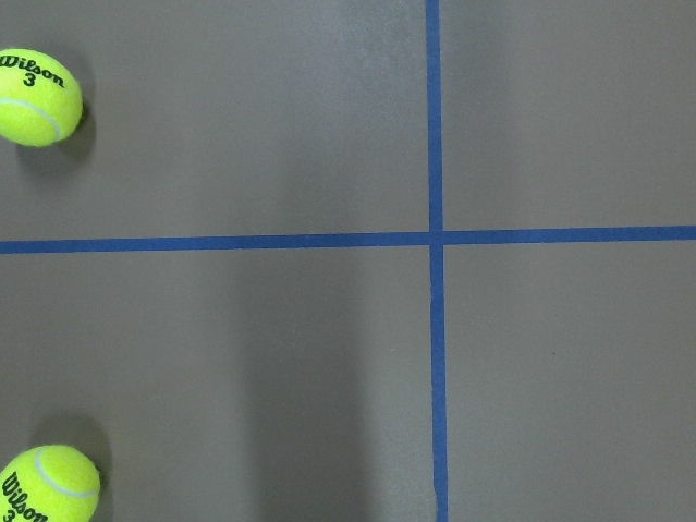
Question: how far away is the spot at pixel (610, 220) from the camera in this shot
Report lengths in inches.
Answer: I'd say 14.2 inches.

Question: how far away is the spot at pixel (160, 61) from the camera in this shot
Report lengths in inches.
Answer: I'd say 15.6 inches.

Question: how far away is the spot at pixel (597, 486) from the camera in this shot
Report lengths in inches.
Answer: I'd say 14.0 inches.

